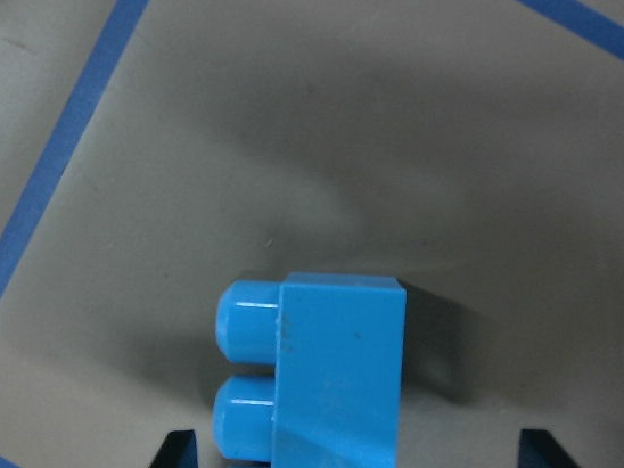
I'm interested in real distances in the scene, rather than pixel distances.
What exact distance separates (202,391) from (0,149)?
0.111 m

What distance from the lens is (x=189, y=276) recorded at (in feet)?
0.613

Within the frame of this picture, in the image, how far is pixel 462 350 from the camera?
0.184 m

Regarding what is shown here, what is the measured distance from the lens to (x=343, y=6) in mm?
182

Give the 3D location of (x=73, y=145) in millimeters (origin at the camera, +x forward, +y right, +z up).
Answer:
(187, -83, 31)

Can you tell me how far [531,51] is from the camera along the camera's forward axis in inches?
7.07

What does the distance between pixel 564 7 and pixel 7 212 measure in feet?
0.671

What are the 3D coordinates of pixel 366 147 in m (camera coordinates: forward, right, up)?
(0.183, 0.019, 0.030)

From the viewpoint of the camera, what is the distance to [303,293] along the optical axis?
155 mm

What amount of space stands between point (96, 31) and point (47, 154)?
46mm

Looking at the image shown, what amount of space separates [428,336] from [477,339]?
0.017 m

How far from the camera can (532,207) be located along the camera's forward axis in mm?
181

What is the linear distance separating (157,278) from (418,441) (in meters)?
0.109

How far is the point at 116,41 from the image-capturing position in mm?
185

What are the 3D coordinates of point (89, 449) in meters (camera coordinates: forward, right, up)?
(0.190, -0.081, -0.078)

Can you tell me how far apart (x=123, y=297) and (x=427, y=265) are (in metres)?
0.108

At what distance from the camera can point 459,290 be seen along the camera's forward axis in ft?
0.601

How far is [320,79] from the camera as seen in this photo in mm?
183
